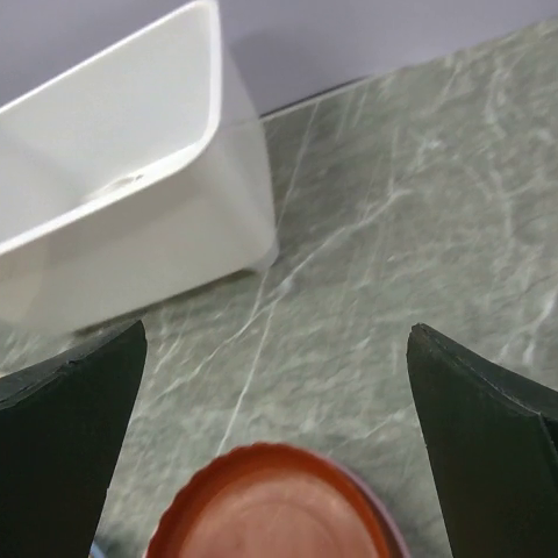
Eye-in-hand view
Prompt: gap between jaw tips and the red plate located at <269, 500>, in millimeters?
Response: Estimated at 212 millimeters.

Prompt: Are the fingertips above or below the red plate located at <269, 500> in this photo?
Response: In the photo, the fingertips are above the red plate located at <269, 500>.

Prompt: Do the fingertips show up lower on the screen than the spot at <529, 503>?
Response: No.

